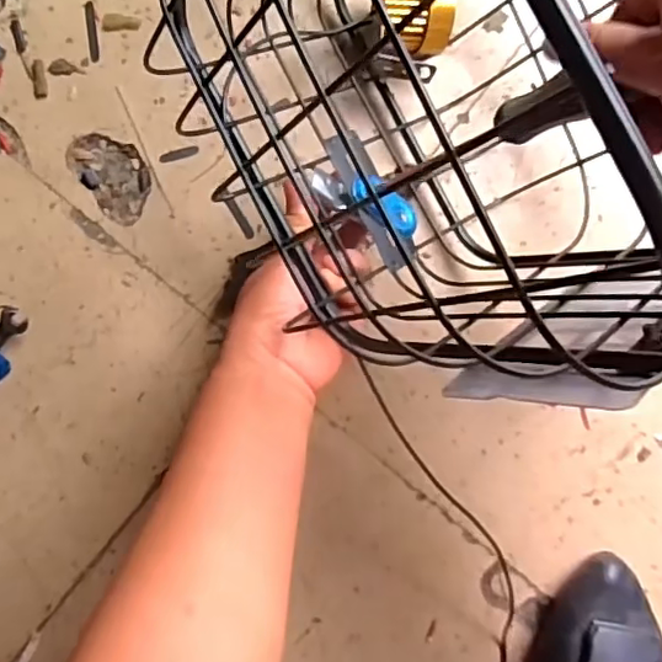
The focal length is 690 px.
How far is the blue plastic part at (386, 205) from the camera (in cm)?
44.1
